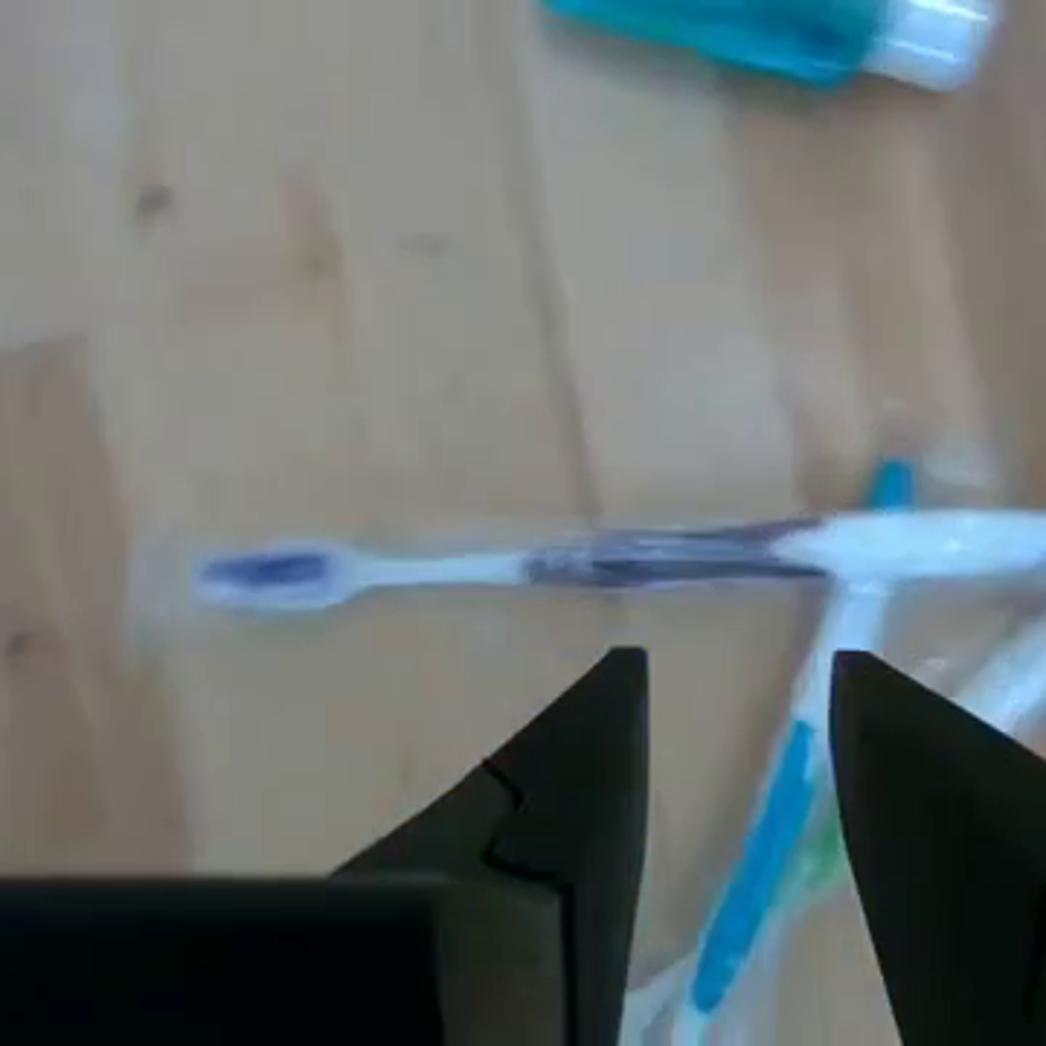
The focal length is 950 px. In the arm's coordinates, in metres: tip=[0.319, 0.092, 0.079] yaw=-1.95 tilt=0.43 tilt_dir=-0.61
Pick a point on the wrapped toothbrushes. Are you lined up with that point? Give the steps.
Wrapped toothbrushes: pixel (681, 553)
Where the gripper would land: (654, 637)
Gap right in the image ≈ 0.005 m
Gap up in the image ≈ 0.018 m
Image right, in the arm's axes = (cos(yaw), sin(yaw)) = (cos(-1.95), sin(-1.95)) = (-0.370, -0.929)
Image up, in the arm's axes = (-sin(yaw), cos(yaw)) = (0.929, -0.370)
Move = gap right * image right + gap up * image up = 0.005 * (-0.370, -0.929) + 0.018 * (0.929, -0.370) = (0.015, -0.011) m
Target = tip + move = (0.319, 0.092) + (0.015, -0.011) = (0.334, 0.081) m
Length of the move = sqrt(0.015^2 + (-0.011)^2) = 0.019 m
Lined up (within 0.02 m)? 0.019 < 0.02, so yes
